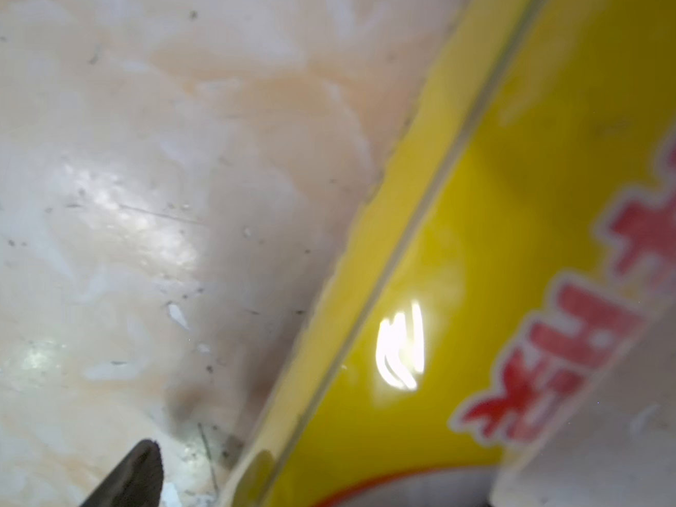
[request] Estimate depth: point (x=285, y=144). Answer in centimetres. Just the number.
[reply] 7.2
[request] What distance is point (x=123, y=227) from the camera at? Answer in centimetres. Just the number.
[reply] 7.5
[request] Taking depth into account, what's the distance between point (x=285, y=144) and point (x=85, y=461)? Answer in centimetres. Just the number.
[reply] 11.3
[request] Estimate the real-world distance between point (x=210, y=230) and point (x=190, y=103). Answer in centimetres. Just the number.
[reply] 2.5
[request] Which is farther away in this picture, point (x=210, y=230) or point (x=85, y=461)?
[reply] point (x=85, y=461)
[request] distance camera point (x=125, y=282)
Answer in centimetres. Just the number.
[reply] 7.9
